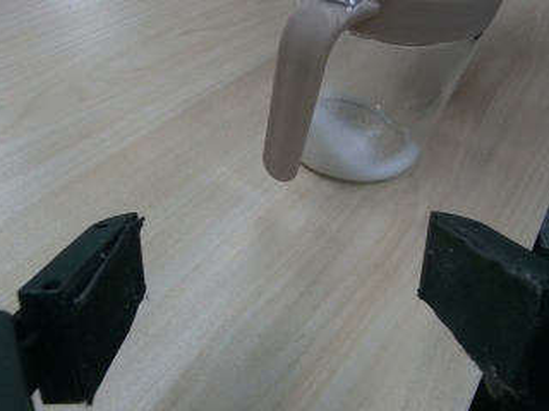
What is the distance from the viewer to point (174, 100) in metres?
0.229

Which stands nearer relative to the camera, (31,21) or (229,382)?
(229,382)

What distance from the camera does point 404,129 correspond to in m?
0.181

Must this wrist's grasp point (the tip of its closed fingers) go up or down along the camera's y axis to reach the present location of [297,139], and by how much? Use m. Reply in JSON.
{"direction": "up", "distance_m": 0.033}

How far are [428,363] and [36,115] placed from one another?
23.3cm

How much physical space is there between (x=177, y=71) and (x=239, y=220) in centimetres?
13.3

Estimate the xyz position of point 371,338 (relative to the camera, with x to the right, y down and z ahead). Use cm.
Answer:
(3.7, 5.2, 14.6)

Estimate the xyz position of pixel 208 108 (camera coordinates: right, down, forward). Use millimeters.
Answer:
(-41, -60, 227)

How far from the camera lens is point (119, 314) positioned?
0.080 metres

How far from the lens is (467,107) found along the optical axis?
0.257 metres

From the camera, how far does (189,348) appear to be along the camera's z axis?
135 mm

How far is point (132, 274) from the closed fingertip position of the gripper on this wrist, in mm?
46

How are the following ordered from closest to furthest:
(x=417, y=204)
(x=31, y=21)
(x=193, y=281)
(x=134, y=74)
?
1. (x=193, y=281)
2. (x=417, y=204)
3. (x=134, y=74)
4. (x=31, y=21)

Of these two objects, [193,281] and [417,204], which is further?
[417,204]

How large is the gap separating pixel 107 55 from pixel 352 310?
23.3 cm

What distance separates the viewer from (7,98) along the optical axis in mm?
214

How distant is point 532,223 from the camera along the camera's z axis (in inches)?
7.67

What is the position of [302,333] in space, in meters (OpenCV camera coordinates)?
(0.011, 0.049, 0.144)

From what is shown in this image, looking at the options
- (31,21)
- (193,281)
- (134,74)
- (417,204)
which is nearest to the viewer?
(193,281)

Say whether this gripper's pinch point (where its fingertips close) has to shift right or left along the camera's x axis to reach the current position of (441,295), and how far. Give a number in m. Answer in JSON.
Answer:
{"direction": "right", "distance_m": 0.036}

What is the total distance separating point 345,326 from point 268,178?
83 millimetres

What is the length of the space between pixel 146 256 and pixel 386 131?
12.3 centimetres

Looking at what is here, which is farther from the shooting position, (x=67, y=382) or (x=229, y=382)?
(x=229, y=382)

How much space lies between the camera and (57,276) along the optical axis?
6.4 centimetres

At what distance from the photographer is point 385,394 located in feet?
0.438

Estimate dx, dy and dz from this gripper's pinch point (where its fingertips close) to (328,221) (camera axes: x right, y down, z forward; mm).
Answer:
(22, 0, 67)
